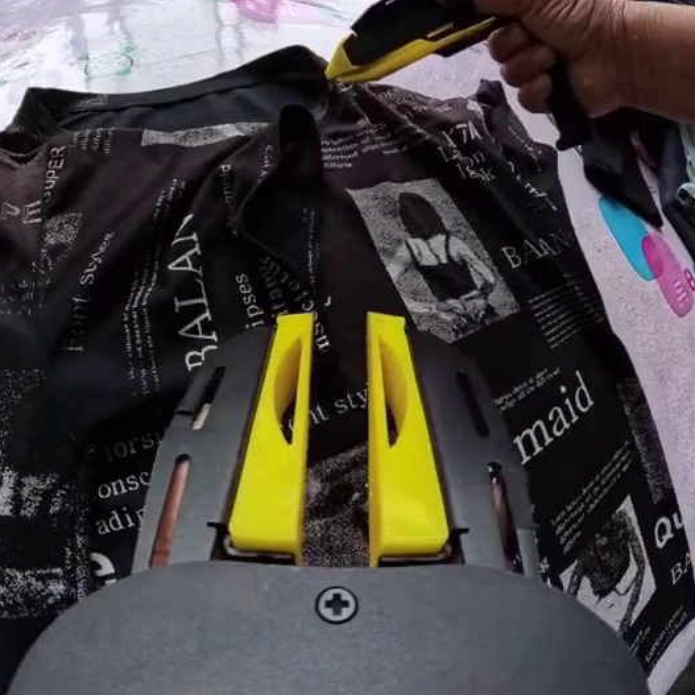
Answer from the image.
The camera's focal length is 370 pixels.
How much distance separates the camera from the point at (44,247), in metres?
0.142 metres
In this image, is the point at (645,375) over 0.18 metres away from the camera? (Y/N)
Y
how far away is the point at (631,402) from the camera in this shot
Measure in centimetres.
23.7 centimetres
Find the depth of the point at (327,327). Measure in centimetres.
18.4 centimetres
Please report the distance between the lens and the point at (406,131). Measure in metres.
0.238 metres
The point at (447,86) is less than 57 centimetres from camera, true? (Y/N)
Y
